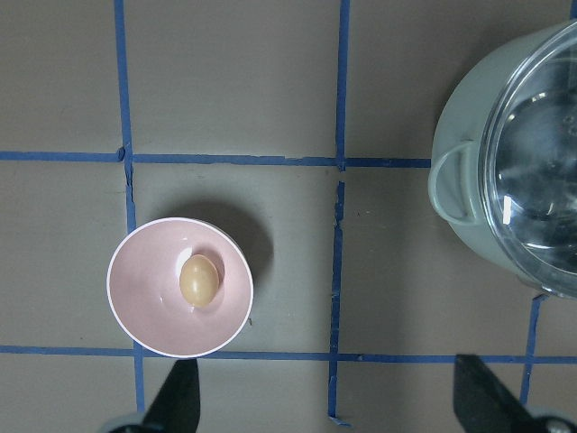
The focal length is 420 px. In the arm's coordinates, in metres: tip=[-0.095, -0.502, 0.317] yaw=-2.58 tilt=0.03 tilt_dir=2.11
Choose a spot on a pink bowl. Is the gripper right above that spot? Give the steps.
Pink bowl: at (151, 310)
Going straight down, the gripper lands at: (303, 228)
Gap right in the picture ≈ -0.174 m
Gap up in the picture ≈ -0.084 m
Picture right, in the arm's axes = (cos(yaw), sin(yaw)) = (cos(-2.58), sin(-2.58)) = (-0.846, -0.533)
Picture up, in the arm's axes = (-sin(yaw), cos(yaw)) = (0.533, -0.846)
Move = gap right × picture right + gap up × picture up = -0.174 × (-0.846, -0.533) + (-0.084) × (0.533, -0.846) = (0.102, 0.164) m
New position = tip + move = (-0.095, -0.502) + (0.102, 0.164) = (0.007, -0.338) m
Length of the move = √(0.102² + 0.164²) = 0.193 m
Lined up (within 0.02 m)? 0.193 ≥ 0.02, so no
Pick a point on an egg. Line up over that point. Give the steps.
Egg: at (199, 275)
Going straight down, the gripper lands at: (303, 228)
Gap right in the picture ≈ -0.116 m
Gap up in the picture ≈ -0.043 m
Picture right, in the arm's axes = (cos(yaw), sin(yaw)) = (cos(-2.58), sin(-2.58)) = (-0.846, -0.533)
Picture up, in the arm's axes = (-sin(yaw), cos(yaw)) = (0.533, -0.846)
Move = gap right × picture right + gap up × picture up = -0.116 × (-0.846, -0.533) + (-0.043) × (0.533, -0.846) = (0.075, 0.098) m
New position = tip + move = (-0.095, -0.502) + (0.075, 0.098) = (-0.020, -0.404) m
Length of the move = √(0.075² + 0.098²) = 0.123 m
Already lined up (within 0.02 m)? 0.123 ≥ 0.02, so no
